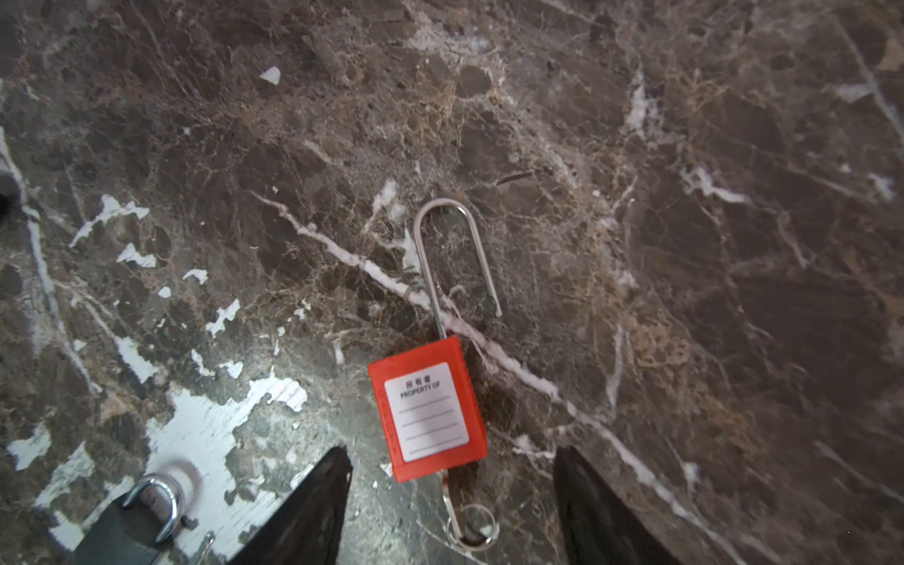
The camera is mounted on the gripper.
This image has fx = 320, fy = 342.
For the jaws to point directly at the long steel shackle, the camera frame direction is up.
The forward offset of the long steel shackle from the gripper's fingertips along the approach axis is nine centimetres.
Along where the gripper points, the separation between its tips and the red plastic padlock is three centimetres.
